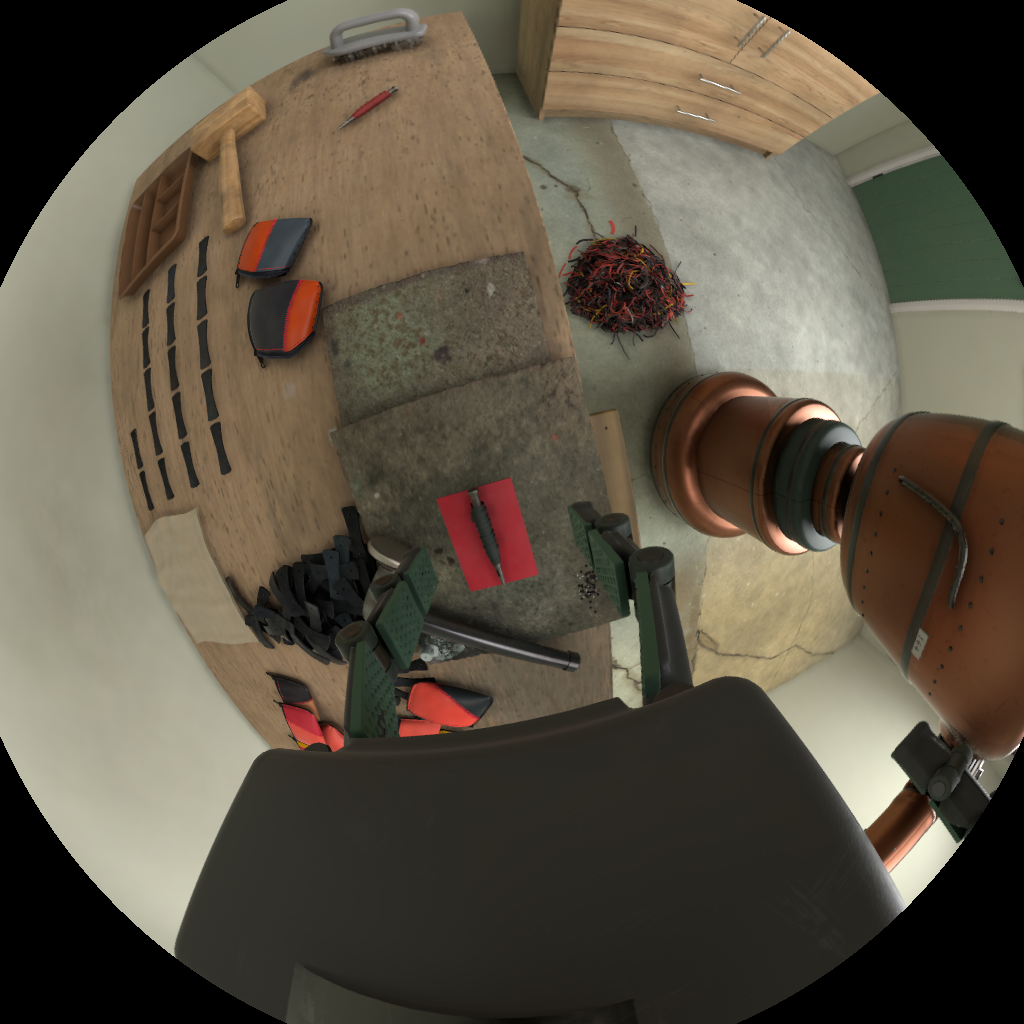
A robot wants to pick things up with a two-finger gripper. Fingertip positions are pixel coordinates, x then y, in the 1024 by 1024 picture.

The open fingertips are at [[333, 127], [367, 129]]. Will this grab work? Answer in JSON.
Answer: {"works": false, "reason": "slips"}

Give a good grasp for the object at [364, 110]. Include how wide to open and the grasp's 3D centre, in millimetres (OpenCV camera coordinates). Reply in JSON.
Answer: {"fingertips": [[356, 105], [390, 108]], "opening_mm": 59, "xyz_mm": [-173, -504, 165]}

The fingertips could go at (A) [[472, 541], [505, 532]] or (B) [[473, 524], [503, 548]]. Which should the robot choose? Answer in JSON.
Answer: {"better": "A", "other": "too_narrow"}

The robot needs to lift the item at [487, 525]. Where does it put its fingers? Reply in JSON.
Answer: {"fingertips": [[469, 541], [507, 532]]}

